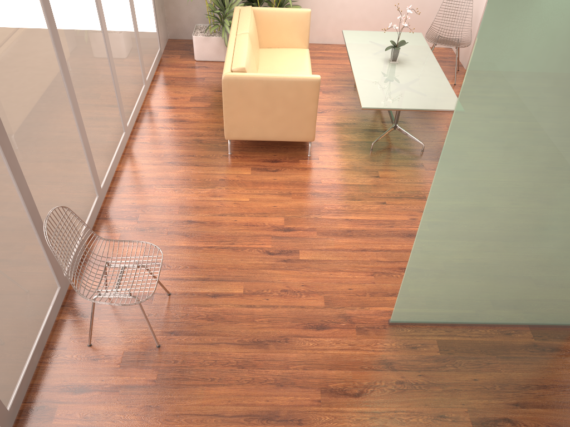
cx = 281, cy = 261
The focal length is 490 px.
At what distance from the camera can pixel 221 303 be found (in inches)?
137

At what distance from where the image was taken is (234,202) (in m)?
4.29

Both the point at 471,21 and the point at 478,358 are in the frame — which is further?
the point at 471,21

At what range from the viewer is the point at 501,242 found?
2.85 m

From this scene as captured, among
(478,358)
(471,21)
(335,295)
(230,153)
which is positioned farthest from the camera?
(471,21)

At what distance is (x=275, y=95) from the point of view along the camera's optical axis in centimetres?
438

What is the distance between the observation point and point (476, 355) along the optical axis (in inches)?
127

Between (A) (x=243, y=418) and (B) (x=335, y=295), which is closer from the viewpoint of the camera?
(A) (x=243, y=418)

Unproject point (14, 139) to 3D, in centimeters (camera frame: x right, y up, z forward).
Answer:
(-149, 68, 273)

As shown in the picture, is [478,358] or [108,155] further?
[108,155]

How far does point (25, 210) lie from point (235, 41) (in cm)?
287

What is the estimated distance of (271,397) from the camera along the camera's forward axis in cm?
296

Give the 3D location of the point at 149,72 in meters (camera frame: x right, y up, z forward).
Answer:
(-1.54, 2.21, 5.74)

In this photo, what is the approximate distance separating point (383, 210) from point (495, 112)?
2016 millimetres

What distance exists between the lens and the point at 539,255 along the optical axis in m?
2.93

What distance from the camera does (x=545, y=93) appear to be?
2206 mm

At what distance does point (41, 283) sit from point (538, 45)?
2.98m

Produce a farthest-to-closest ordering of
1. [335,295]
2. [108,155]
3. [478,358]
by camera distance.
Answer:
[108,155] > [335,295] > [478,358]

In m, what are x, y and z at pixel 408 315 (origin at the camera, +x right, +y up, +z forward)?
(0.86, -0.37, 3.33)

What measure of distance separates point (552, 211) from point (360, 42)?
359 centimetres

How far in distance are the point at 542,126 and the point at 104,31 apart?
139 inches

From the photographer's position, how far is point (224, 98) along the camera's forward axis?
439 cm

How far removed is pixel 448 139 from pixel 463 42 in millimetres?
4987
